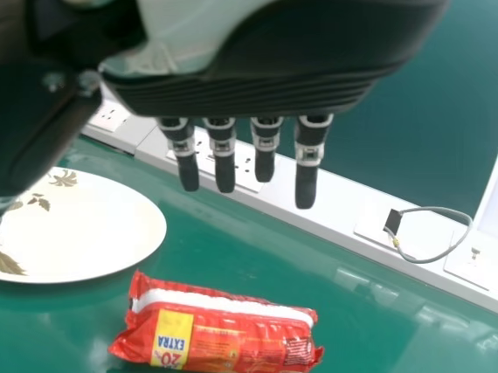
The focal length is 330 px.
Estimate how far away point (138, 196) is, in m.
0.45
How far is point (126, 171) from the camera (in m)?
0.59
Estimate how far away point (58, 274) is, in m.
0.25
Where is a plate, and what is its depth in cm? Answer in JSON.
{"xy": [81, 226], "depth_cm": 35.6}
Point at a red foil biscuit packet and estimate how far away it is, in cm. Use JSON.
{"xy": [184, 327], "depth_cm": 19.9}
